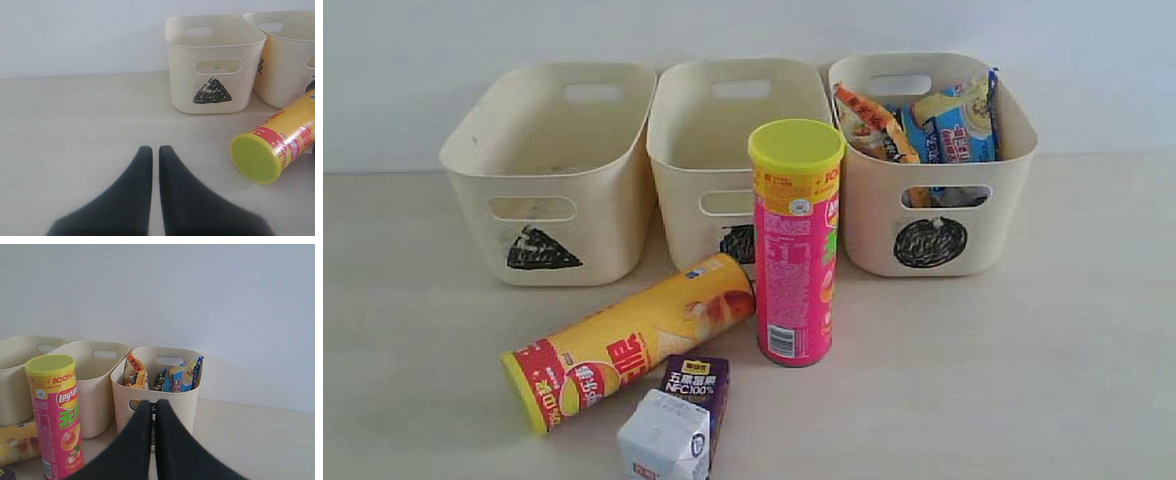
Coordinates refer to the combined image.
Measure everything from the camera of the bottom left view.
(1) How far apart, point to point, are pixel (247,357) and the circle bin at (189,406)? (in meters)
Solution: 0.258
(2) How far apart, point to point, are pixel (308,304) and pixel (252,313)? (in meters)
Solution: 0.114
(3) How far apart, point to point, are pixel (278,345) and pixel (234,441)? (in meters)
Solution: 0.250
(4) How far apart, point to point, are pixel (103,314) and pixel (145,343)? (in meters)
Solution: 0.140
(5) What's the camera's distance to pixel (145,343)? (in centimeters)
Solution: 66.6
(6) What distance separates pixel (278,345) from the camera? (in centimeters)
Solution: 58.5
